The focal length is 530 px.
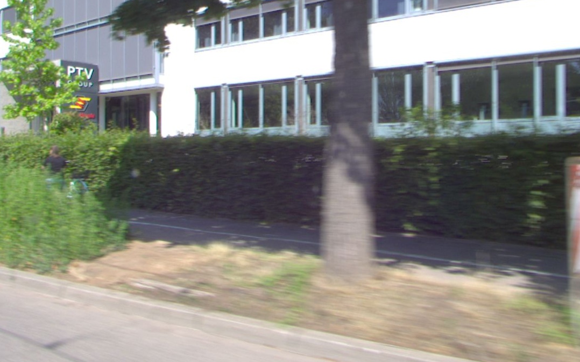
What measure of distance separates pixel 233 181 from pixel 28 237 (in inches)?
170

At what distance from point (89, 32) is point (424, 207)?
23.6m

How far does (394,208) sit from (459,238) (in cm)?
113

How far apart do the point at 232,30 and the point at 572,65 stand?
1283 centimetres

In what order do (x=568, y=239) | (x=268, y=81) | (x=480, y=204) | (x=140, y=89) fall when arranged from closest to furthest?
(x=568, y=239)
(x=480, y=204)
(x=268, y=81)
(x=140, y=89)

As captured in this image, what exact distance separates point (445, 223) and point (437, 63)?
932cm

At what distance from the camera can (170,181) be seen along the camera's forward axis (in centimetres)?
1215

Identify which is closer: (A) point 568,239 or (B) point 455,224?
(A) point 568,239

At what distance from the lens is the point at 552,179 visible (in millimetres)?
7125

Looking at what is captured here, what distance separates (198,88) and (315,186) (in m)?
14.5

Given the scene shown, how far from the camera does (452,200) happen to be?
811cm

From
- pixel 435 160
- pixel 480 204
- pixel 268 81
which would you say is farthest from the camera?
pixel 268 81

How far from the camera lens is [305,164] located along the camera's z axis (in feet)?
31.9

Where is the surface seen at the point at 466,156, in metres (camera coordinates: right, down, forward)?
(2.65, -0.36, 7.89)

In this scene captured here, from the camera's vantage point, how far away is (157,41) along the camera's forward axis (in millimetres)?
8250

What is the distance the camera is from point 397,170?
8.69 meters

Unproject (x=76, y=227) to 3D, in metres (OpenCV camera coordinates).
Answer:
(-2.78, 0.58, 6.99)

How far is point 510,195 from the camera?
7.61m

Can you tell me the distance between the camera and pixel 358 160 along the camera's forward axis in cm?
510

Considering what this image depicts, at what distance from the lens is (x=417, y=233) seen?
341 inches

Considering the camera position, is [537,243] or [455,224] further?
[455,224]

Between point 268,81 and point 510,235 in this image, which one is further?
point 268,81

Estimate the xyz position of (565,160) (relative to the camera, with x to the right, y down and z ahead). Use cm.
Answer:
(371, -27, 705)
